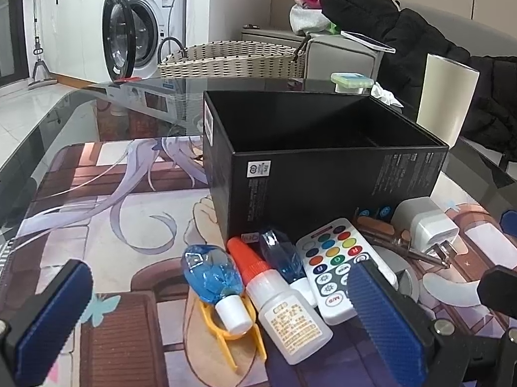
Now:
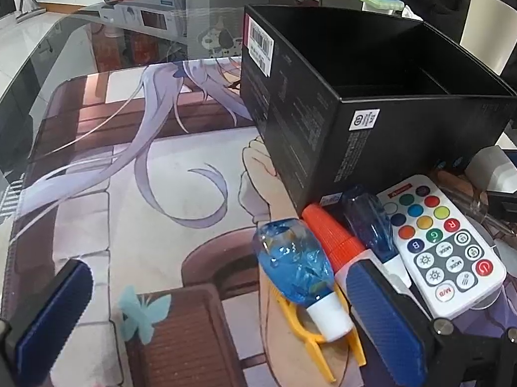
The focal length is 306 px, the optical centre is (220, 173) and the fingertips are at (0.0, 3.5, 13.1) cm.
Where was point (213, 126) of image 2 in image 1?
[175, 187]
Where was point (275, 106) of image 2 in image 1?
[215, 168]
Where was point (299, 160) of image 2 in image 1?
[225, 205]
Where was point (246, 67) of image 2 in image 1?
[204, 141]
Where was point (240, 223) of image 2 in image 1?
[181, 253]
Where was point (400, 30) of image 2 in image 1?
[344, 104]
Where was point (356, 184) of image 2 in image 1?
[273, 226]
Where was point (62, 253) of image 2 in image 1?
[47, 263]
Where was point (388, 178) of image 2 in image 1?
[305, 221]
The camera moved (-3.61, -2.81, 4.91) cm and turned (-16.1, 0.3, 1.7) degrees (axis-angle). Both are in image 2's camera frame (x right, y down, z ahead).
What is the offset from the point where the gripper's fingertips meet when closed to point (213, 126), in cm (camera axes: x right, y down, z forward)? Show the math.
Same point in image 1: (175, 187)
Lens distortion: small
With the camera's turn undone = (175, 187) rotated by (16.1, -0.3, -1.7) degrees = (171, 101)
Parallax in x = 171 - 213 = -42 px
Pixels from centre = 171 - 220 = -49 px
Depth = (focal length × move right - pixels from centre × move ahead) / parallax = (306 × (-3.61) - (-49) × 4.91) / (-42) = (-1104.66 - (-240.59)) / (-42) = -864.07 / (-42) = 20.6 cm
Right of the camera = (x - centre x) × depth / focal length = (213 - 220) × 20.6 / 306 = -0.5 cm
Down from the camera = (y - centre y) × depth / focal length = (126 - 173) × 20.6 / 306 = -3.2 cm
From the fingertips = (right, down, depth) - fingertips = (-0.5, -3.2, 20.6) - (0.0, 3.5, 13.1) = (-0.5, -6.7, 7.5) cm
If I closed now, would that point be between the fingertips? no
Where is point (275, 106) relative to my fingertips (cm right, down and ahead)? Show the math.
Same point in image 1: (215, 168)
Lens distortion: small
With the camera's turn undone = (215, 168) rotated by (16.1, -0.3, -1.7) degrees = (212, 79)
Parallax in x = 212 - 275 = -63 px
Pixels from centre = 212 - 220 = -8 px
Depth = (focal length × move right - pixels from centre × move ahead) / parallax = (306 × (-3.61) - (-8) × 4.91) / (-63) = (-1104.66 - (-39.28)) / (-63) = -1065.38 / (-63) = 16.9 cm
Right of the camera = (x - centre x) × depth / focal length = (275 - 220) × 16.9 / 306 = 3.0 cm
Down from the camera = (y - centre y) × depth / focal length = (106 - 173) × 16.9 / 306 = -3.7 cm
From the fingertips = (right, down, depth) - fingertips = (3.0, -3.7, 16.9) - (0.0, 3.5, 13.1) = (3.0, -7.2, 3.8) cm
If I closed now, would that point be between the fingertips? no
